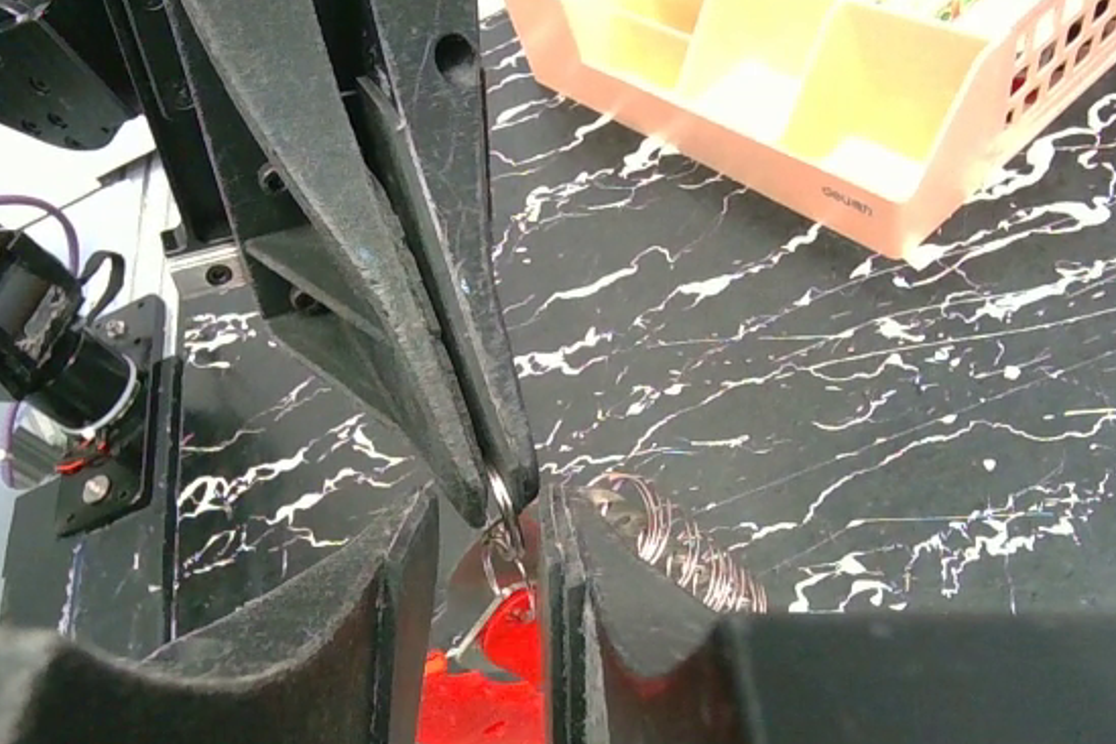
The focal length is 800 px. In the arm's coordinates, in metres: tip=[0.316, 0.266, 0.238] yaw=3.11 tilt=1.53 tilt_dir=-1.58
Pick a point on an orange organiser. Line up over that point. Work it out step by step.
Orange organiser: pixel (850, 64)
Going straight down, the gripper lands at: (486, 498)
Offset right in the picture ~ 0.140 m
Offset up in the picture ~ 0.311 m
Picture right, in the arm's axes = (cos(yaw), sin(yaw)) = (cos(3.11), sin(3.11)) = (-1.000, 0.032)
Picture up, in the arm's axes = (-sin(yaw), cos(yaw)) = (-0.032, -1.000)
Move = offset right * picture right + offset up * picture up = 0.140 * (-1.000, 0.032) + 0.311 * (-0.032, -1.000) = (-0.150, -0.307) m
New position = tip + move = (0.316, 0.266) + (-0.150, -0.307) = (0.166, -0.041) m
Distance to move = sqrt((-0.150)**2 + (-0.307)**2) = 0.342 m
Already lined up (within 0.02 m)? 0.342 >= 0.02, so no
